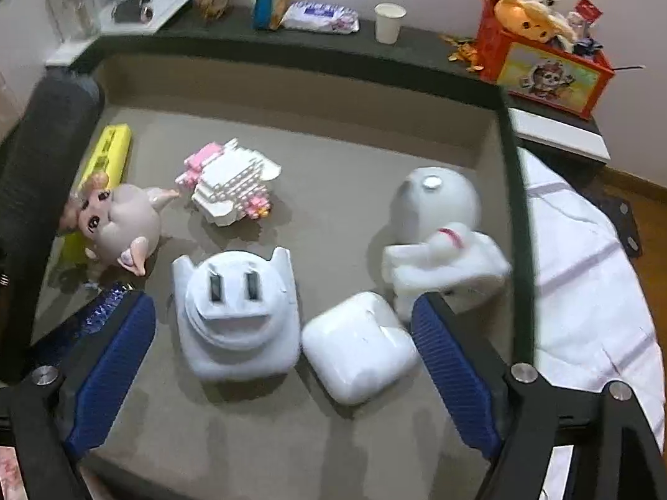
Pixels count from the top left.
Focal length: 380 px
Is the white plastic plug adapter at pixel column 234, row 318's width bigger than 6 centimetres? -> no
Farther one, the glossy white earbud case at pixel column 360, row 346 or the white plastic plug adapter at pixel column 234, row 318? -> glossy white earbud case
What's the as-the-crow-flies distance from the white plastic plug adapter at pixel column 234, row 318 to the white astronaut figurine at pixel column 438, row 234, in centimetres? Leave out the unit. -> 8.4
